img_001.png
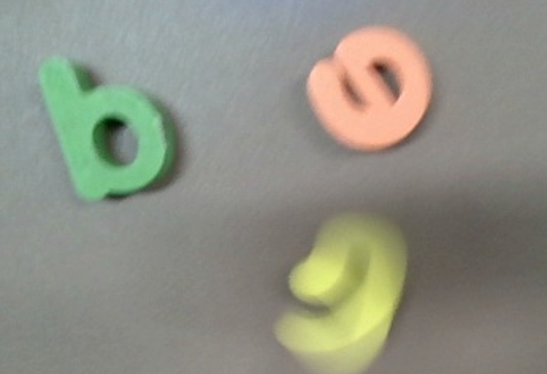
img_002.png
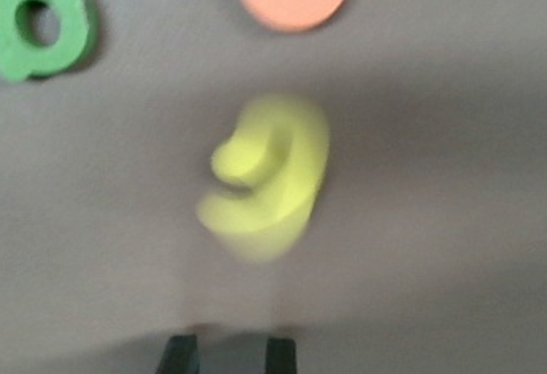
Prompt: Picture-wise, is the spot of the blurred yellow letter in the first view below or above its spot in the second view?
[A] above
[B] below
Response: [B] below

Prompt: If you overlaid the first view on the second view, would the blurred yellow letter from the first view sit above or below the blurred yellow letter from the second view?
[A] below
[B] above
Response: [A] below

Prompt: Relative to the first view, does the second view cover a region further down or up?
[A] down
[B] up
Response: [A] down

